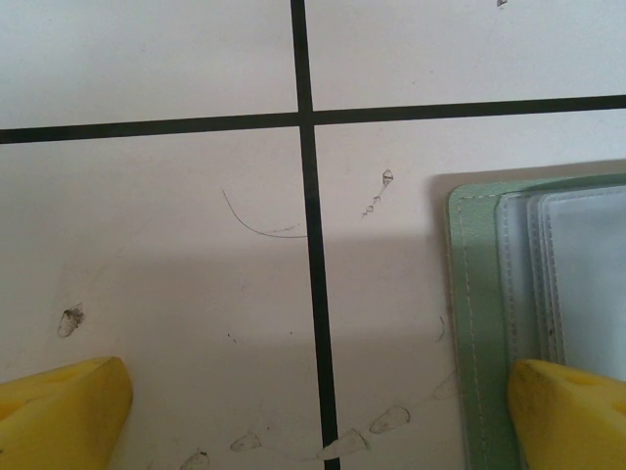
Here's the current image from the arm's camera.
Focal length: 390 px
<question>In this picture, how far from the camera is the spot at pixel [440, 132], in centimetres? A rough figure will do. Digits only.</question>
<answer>10</answer>
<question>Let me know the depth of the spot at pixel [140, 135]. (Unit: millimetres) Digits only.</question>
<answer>102</answer>
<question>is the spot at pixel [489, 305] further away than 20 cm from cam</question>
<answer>nope</answer>
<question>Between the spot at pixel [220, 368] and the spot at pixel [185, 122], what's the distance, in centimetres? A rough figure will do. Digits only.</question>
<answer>6</answer>
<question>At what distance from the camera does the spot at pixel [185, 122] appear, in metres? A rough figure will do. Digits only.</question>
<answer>0.10</answer>
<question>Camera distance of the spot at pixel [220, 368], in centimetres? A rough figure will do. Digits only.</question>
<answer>10</answer>
